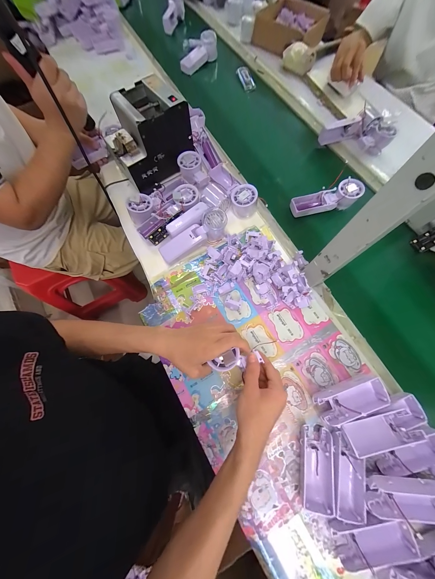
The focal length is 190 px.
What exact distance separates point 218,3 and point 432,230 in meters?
1.218

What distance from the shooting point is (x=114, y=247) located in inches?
27.75

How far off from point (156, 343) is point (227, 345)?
12.3cm

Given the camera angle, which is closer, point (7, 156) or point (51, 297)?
point (7, 156)

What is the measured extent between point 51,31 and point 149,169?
43.28 inches

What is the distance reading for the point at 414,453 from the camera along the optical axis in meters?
0.329

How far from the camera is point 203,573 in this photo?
0.686 ft

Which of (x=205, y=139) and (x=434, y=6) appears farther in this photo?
(x=434, y=6)

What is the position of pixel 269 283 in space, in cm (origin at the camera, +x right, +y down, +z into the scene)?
(10.9, -1.3, 41.2)

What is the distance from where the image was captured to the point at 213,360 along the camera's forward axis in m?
0.336

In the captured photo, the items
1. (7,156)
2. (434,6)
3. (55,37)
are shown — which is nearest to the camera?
(7,156)

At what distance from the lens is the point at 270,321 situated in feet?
1.322

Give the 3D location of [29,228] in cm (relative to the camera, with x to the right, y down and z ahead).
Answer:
(-47.6, -15.5, 49.3)

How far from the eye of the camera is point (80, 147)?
448 millimetres

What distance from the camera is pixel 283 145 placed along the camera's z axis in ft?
2.660

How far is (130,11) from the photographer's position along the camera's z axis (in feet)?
3.345

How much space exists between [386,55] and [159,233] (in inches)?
43.30

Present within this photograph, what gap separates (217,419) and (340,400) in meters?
0.215

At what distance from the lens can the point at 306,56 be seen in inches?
24.74

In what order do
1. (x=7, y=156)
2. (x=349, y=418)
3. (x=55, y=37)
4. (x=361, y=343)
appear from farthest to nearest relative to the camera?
(x=55, y=37) > (x=7, y=156) > (x=361, y=343) > (x=349, y=418)

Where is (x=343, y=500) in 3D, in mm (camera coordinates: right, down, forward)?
(201, 339, 312)

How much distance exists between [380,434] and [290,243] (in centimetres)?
39.8
